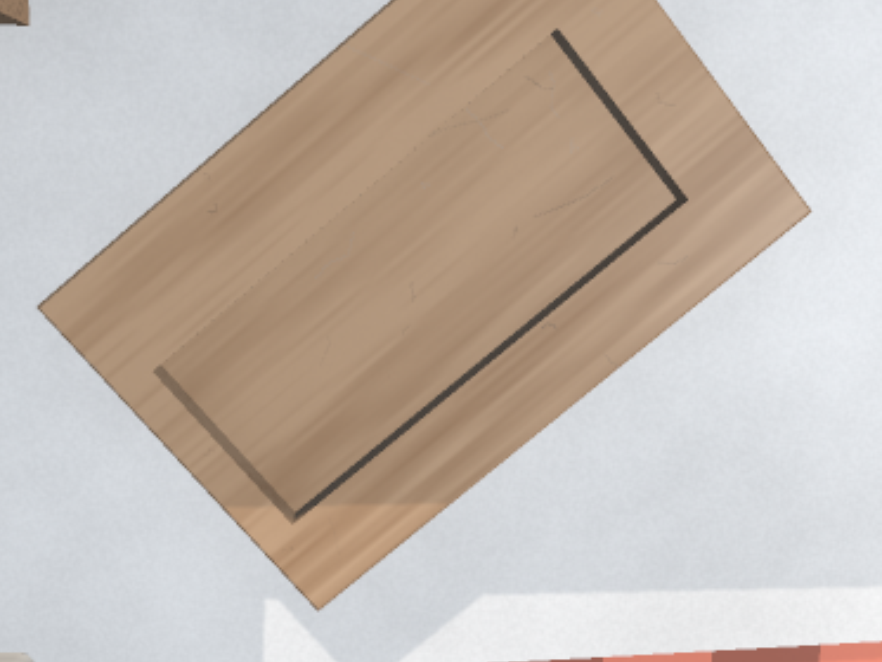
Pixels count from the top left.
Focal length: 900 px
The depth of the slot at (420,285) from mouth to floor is 0.2 inches.
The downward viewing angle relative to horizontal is 80 deg.
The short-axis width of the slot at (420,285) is 1.2 inches.
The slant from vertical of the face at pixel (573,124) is 90 deg.
